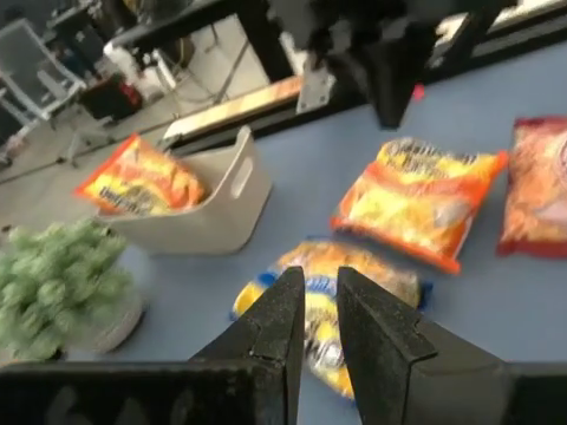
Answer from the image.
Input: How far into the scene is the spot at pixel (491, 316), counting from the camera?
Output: Approximately 0.269 m
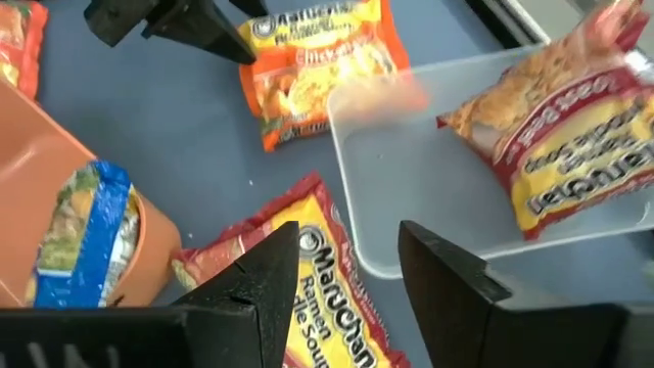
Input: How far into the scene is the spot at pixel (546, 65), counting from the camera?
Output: Approximately 0.199 m
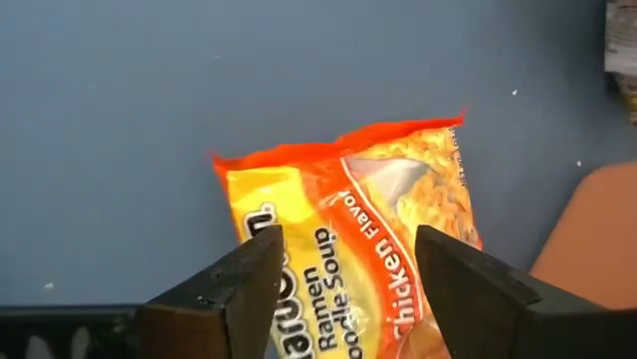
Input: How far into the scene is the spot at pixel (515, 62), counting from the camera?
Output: Approximately 0.180 m
